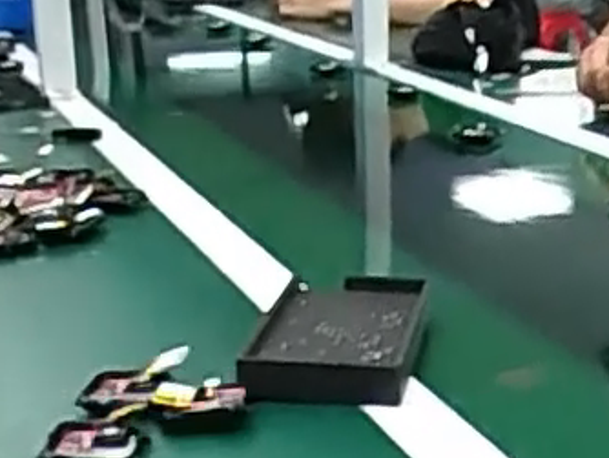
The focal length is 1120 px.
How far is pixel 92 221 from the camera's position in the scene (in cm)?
86.7

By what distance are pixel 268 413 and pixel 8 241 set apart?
0.356m

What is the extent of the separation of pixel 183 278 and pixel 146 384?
0.580 ft

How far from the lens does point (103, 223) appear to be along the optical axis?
882 millimetres

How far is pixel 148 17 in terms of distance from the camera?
233.6 cm

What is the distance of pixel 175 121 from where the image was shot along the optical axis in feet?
8.403

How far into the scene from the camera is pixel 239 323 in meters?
0.718

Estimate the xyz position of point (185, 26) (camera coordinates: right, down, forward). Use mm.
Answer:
(-230, -396, 2210)

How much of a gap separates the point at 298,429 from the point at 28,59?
1.082 m

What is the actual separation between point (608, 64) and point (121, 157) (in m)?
0.522

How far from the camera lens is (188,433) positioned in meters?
0.577

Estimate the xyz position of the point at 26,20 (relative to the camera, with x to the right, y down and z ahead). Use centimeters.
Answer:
(-43.1, -32.6, 180.2)

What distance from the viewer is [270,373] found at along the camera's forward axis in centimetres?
60.2

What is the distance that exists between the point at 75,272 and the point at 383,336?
0.272 meters

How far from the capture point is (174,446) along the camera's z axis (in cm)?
56.8

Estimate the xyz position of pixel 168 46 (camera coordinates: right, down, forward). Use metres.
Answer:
(-0.278, -0.379, 2.355)

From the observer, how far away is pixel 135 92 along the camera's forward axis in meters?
2.652
